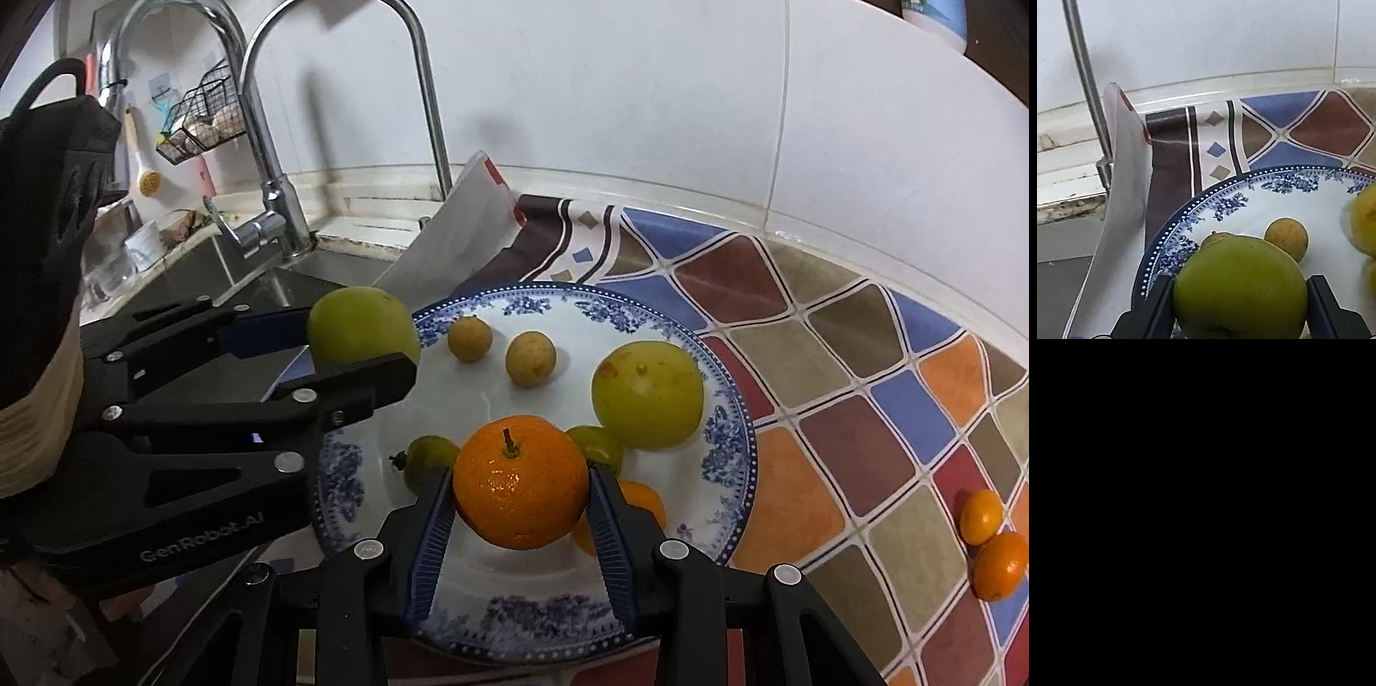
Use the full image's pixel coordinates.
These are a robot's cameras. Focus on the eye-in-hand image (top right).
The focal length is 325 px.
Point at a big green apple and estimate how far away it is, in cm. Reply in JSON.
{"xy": [1241, 299], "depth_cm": 9.6}
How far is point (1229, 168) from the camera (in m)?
0.28
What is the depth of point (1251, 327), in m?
0.10
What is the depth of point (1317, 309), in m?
0.10
